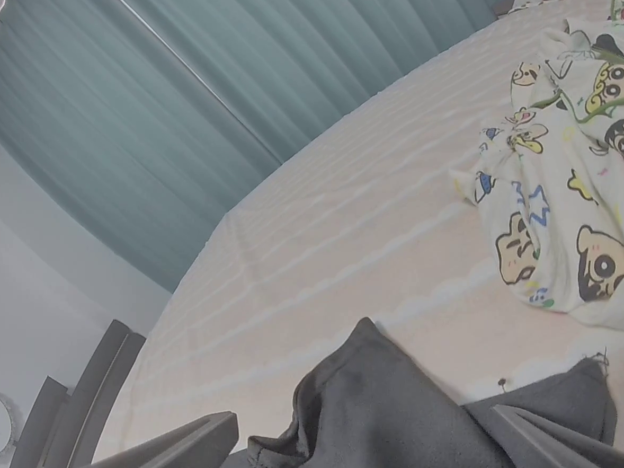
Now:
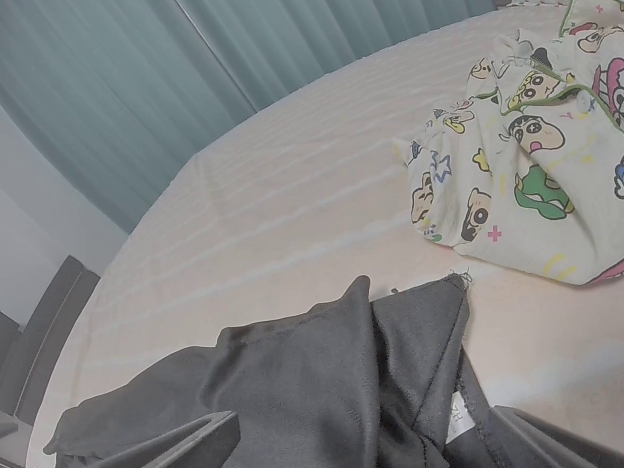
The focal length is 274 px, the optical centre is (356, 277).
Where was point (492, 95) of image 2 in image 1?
[555, 101]
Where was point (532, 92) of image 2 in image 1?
[615, 89]
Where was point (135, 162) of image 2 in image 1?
[170, 226]
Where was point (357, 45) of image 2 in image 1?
[369, 82]
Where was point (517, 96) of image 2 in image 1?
[597, 96]
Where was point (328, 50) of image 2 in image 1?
[341, 92]
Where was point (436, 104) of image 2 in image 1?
[482, 124]
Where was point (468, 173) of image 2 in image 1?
[566, 205]
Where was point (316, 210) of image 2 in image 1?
[365, 271]
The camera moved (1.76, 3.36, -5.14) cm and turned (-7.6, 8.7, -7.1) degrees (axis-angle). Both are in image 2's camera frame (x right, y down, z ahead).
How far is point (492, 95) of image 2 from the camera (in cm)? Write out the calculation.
In image 1: (555, 101)
Lens distortion: too large to triangulate
Estimated depth: about 22.0 cm
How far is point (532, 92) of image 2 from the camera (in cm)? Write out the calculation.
In image 1: (615, 89)
Lens distortion: too large to triangulate
Estimated depth: about 16.4 cm
